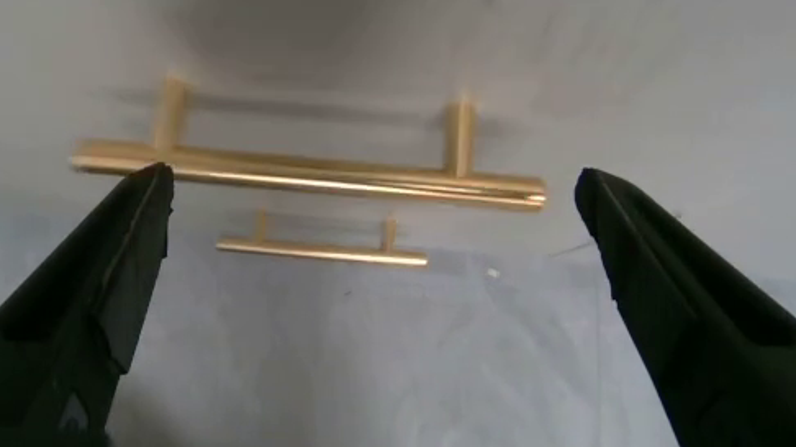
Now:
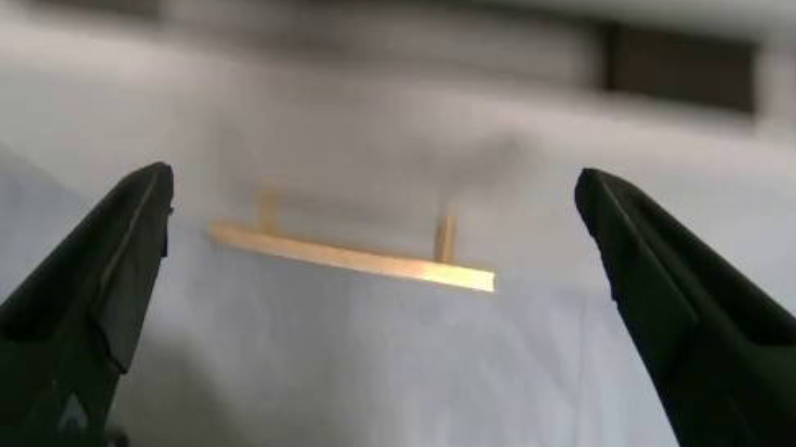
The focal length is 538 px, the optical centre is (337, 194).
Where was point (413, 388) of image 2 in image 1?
[406, 404]
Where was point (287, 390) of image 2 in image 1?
[256, 420]
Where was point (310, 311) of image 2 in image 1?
[276, 324]
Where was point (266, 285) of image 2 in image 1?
[220, 298]
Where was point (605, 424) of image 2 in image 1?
[631, 425]
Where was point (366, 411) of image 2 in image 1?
[352, 437]
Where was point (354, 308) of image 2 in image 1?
[329, 316]
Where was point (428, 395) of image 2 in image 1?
[424, 410]
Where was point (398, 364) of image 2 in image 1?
[386, 377]
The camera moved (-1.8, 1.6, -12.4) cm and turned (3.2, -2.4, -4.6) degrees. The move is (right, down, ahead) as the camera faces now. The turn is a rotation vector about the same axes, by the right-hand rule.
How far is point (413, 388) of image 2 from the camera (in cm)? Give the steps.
In image 1: (406, 404)
Lens distortion: small
Corrected for the turn = (406, 404) rotated by (-3.2, 2.4, 4.6) degrees = (412, 447)
Disparity in y = 447 - 388 = 59 px
Pixels from centre = 447 - 194 = 253 px
Depth = (focal length × move down - pixels from centre × move ahead) / disparity = (538 × 1.6 - 253 × (-12.4)) / 59 = (860.8 - (-3137.2)) / 59 = 3998 / 59 = 67.8 cm
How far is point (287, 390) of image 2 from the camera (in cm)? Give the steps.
In image 1: (256, 420)
Lens distortion: small
Corrected for the turn = (256, 420) rotated by (-3.2, 2.4, 4.6) degrees = (258, 448)
Disparity in y = 448 - 390 = 58 px
Pixels from centre = 448 - 194 = 254 px
Depth = (focal length × move down - pixels from centre × move ahead) / disparity = (538 × 1.6 - 254 × (-12.4)) / 58 = (860.8 - (-3149.6)) / 58 = 4010.4 / 58 = 69.1 cm
